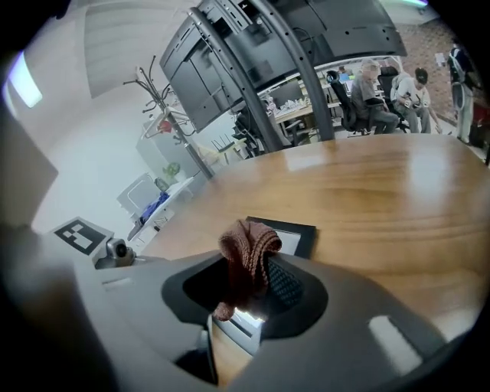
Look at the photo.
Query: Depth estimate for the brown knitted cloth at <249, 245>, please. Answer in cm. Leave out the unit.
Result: 8.9
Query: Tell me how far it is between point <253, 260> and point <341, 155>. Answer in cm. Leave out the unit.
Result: 29.3
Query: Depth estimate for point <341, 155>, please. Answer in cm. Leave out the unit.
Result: 22.0
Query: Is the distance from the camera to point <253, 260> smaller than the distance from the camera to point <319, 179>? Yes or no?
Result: yes
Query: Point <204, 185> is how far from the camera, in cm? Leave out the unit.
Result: 54.9
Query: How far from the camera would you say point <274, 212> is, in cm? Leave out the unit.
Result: 19.8
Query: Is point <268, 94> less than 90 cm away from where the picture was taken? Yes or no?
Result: no
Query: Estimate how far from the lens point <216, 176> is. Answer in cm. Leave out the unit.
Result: 57.7
